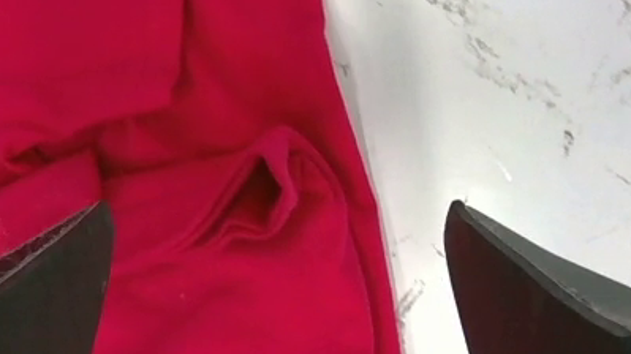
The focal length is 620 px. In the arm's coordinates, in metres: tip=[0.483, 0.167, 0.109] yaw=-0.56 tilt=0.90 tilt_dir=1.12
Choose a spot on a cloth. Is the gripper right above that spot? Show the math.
Cloth: pixel (98, 73)
Spot straight below the gripper: (307, 201)
Error right in the picture ≈ -0.079 m
Error up in the picture ≈ 0.047 m
Picture right, in the arm's axes = (cos(yaw), sin(yaw)) = (cos(-0.56), sin(-0.56)) = (0.847, -0.531)
Picture up, in the arm's axes = (-sin(yaw), cos(yaw)) = (0.531, 0.847)
Move = error right × picture right + error up × picture up = -0.079 × (0.847, -0.531) + 0.047 × (0.531, 0.847) = (-0.042, 0.082) m
Target = tip + move = (0.483, 0.167) + (-0.042, 0.082) = (0.441, 0.249) m
Length of the move = √((-0.042)² + 0.082²) = 0.092 m
Lined up (within 0.02 m)? 0.092 ≥ 0.02, so no
